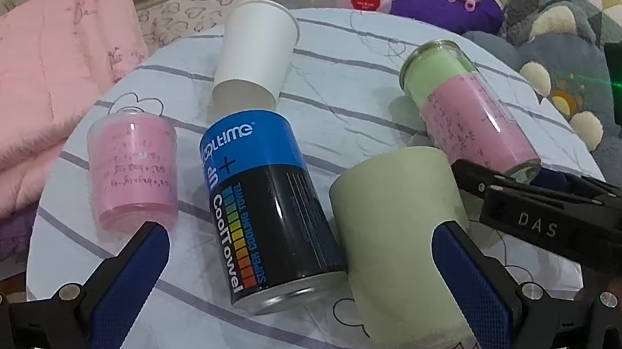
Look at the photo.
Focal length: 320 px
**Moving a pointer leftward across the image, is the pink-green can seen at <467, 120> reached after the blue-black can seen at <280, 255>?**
no

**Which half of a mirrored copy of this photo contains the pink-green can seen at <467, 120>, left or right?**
left

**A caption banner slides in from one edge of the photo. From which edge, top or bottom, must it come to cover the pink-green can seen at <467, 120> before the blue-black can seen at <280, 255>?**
top

